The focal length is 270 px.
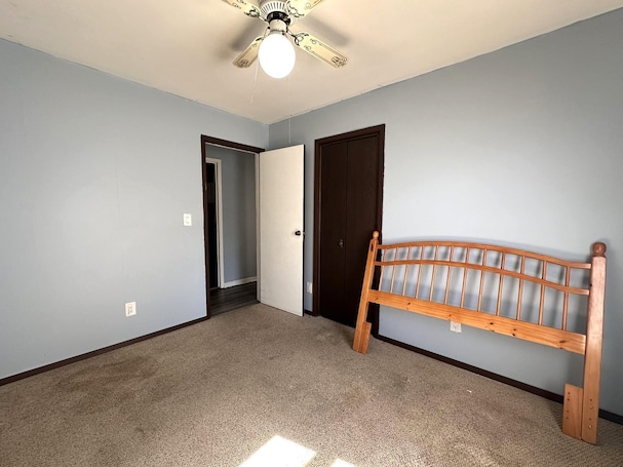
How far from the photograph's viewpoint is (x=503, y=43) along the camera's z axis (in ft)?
5.93

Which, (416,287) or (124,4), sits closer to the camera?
(124,4)

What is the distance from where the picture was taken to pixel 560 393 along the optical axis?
1692mm

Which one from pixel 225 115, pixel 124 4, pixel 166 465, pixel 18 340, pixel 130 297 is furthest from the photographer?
pixel 225 115

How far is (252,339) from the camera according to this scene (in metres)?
2.52

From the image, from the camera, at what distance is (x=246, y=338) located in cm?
254

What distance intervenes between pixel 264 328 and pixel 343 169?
1843 millimetres

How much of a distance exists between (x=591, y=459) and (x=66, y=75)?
3985mm

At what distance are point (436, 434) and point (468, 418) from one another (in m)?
0.27

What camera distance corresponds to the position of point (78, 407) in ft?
5.22

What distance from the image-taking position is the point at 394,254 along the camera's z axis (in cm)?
241

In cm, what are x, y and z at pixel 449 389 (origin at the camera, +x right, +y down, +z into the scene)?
(94, 107, 181)

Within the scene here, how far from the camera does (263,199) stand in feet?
11.2

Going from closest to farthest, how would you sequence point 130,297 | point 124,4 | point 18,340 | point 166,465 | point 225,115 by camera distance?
point 166,465 < point 124,4 < point 18,340 < point 130,297 < point 225,115

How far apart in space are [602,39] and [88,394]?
3765 mm

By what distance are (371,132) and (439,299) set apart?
1588mm

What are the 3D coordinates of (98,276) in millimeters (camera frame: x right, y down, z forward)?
(-1763, 357, 2188)

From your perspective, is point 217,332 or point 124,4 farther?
point 217,332

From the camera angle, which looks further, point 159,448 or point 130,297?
point 130,297

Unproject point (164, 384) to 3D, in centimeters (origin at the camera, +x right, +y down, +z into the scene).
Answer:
(-102, 105, 183)

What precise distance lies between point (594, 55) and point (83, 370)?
3.94 metres

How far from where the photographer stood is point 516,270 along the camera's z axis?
1811 mm

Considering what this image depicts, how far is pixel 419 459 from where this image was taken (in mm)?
1282
